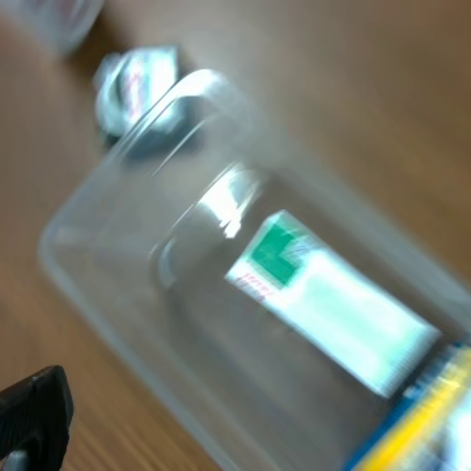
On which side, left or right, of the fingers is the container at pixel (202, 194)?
Left.
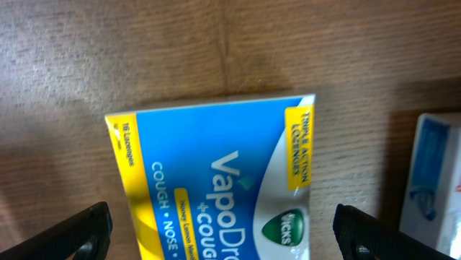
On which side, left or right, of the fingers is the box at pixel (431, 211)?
Right.
